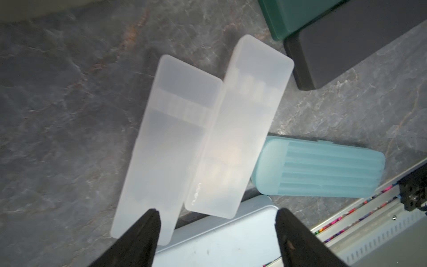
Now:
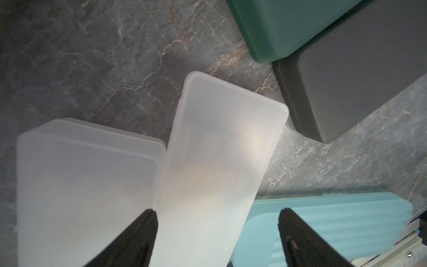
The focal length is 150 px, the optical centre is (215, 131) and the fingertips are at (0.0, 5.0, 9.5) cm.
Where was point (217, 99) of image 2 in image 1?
[255, 54]
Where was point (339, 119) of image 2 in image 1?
[325, 70]
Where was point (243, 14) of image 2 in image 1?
[269, 11]
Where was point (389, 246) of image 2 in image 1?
[371, 194]
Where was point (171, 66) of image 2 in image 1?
[227, 37]
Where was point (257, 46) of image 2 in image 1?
[276, 28]
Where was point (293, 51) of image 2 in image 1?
[297, 29]
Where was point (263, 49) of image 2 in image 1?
[279, 28]
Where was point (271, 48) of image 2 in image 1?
[284, 27]
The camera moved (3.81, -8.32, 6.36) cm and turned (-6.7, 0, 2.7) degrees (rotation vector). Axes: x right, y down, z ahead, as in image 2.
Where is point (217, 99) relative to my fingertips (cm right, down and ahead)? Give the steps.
In image 1: (255, 54)
Lens distortion: small, but non-square pixels can throw off triangulation
Depth ≈ 8.8 cm
Right of the camera = (x − centre x) × depth / focal length = (217 − 215) × 8.8 / 150 = 0.1 cm
Down from the camera = (y − centre y) × depth / focal length = (99 − 131) × 8.8 / 150 = -1.9 cm
Offset = (right, down, depth) − fingertips = (0.1, -1.9, 8.8) − (0.0, 5.0, 9.5) = (0.1, -6.9, -0.7) cm
Between the fingers? no
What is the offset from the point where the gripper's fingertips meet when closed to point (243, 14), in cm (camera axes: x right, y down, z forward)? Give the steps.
In image 1: (269, 11)
Lens distortion: small, but non-square pixels can throw off triangulation
Depth ≈ 8.7 cm
Right of the camera ≈ 1.7 cm
Down from the camera ≈ -6.4 cm
Offset = (right, down, depth) − fingertips = (1.7, -6.4, 8.7) − (0.0, 5.0, 9.5) = (1.7, -11.4, -0.8) cm
Between the fingers? no
